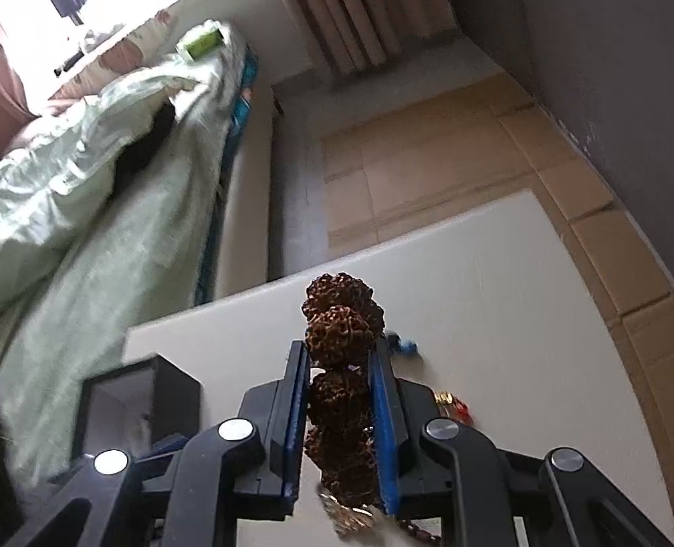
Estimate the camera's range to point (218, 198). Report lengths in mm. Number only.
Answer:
857
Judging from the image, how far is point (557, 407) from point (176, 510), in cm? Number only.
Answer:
23.0
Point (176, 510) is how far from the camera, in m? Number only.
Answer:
0.058
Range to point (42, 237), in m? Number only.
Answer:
0.641
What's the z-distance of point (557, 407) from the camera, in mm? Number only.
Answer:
217
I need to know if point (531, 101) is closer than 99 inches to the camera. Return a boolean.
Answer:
True
